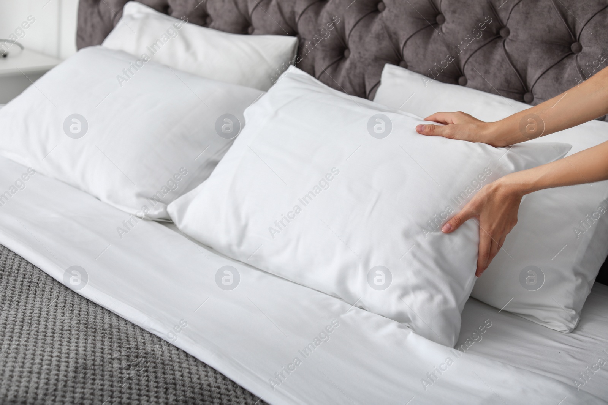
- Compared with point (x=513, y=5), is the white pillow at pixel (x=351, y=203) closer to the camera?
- Yep
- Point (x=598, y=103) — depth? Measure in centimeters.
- ~144.1 centimeters
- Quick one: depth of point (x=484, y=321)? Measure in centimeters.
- ~148.4 centimeters
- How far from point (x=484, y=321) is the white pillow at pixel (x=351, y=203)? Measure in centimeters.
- ~36.6 centimeters
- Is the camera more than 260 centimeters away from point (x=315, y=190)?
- Nope
